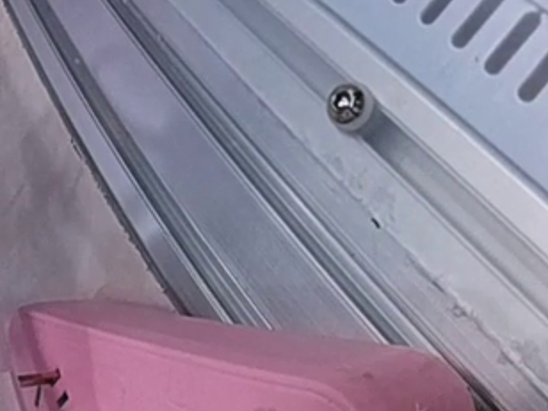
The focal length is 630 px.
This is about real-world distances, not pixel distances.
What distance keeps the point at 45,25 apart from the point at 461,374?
0.21 metres

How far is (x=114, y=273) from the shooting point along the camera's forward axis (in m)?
0.20

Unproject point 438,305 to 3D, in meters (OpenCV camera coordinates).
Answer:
(0.036, 0.022, 0.134)

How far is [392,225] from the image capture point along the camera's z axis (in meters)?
0.14

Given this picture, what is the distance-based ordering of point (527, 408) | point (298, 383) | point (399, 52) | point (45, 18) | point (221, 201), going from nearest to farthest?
1. point (298, 383)
2. point (527, 408)
3. point (399, 52)
4. point (221, 201)
5. point (45, 18)

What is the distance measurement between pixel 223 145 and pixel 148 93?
0.04 metres

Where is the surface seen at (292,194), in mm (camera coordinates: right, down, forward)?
(5, -3, 161)

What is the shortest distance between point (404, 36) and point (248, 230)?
6.5 cm

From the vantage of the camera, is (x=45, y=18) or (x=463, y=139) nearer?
(x=463, y=139)

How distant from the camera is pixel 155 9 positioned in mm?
205

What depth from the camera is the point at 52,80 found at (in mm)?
235

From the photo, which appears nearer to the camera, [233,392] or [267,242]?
[233,392]

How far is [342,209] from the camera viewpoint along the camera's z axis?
15.2 cm

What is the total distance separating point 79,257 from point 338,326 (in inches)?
4.00

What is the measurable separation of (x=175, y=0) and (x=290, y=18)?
0.167 ft

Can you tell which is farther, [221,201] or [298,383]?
[221,201]

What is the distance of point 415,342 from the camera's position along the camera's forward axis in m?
0.14

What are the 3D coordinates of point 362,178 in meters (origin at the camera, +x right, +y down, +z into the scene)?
(0.021, -0.006, 0.149)

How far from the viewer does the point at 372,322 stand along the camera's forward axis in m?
0.14

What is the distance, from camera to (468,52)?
13.8 centimetres

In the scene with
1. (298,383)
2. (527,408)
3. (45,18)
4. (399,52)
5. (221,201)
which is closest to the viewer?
(298,383)

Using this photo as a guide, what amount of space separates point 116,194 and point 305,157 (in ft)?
0.24

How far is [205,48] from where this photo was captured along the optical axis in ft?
0.61
